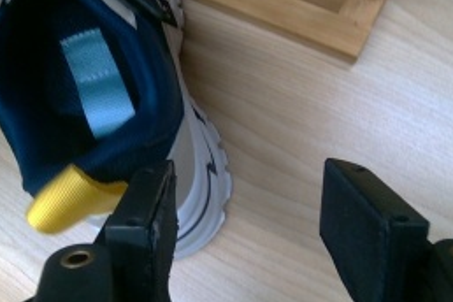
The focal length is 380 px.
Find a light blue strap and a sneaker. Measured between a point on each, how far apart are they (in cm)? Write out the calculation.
Light blue strap: at (102, 88), depth ≈ 16.9 cm
Sneaker: at (76, 43), depth ≈ 17.7 cm
Difference across the image ≈ 2.8 cm
Depth difference = 17.7 − 16.9 = 0.8 cm
Straight-line distance = √(difference across the image² + depth difference²) = √(2.8² + 0.8²) = 2.9 cm
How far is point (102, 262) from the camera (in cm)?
6.7
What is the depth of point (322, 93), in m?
0.216
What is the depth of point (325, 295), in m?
0.192
